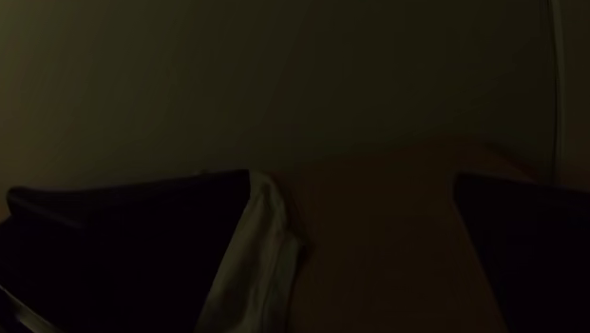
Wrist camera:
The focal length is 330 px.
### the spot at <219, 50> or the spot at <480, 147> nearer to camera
spot at <480, 147>

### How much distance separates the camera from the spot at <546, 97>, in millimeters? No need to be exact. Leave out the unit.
540

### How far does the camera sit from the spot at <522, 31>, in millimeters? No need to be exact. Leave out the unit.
495

